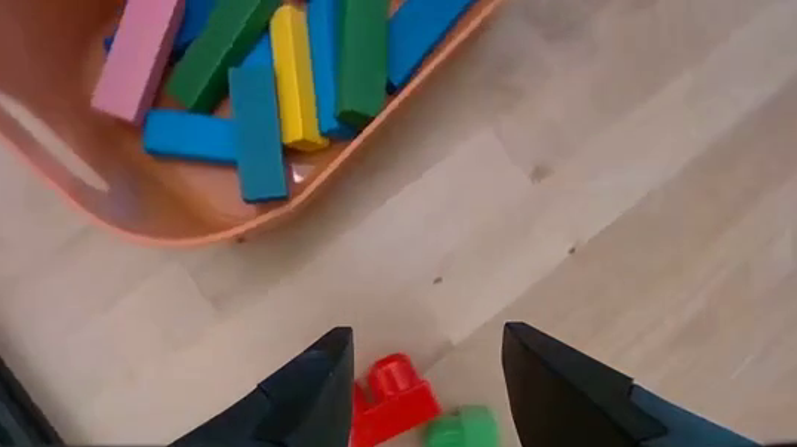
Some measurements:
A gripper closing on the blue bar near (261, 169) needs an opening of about 1 inch.
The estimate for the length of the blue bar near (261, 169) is 3 inches.
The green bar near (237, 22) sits 10 inches from the camera.
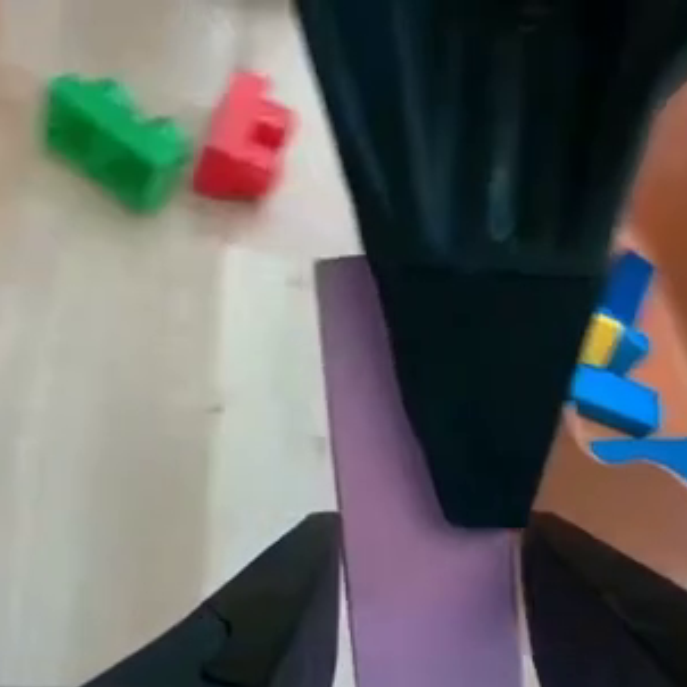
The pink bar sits 4 inches from the camera.
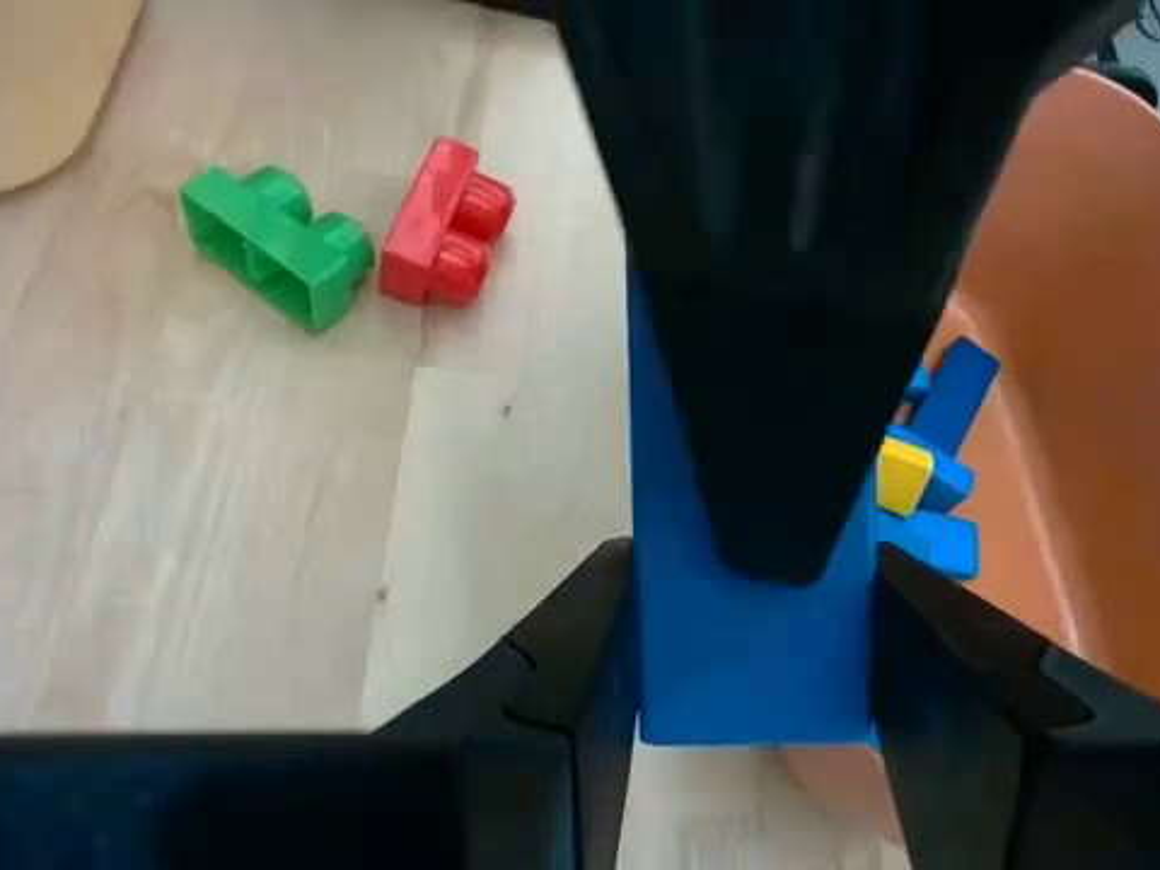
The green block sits 11 inches from the camera.
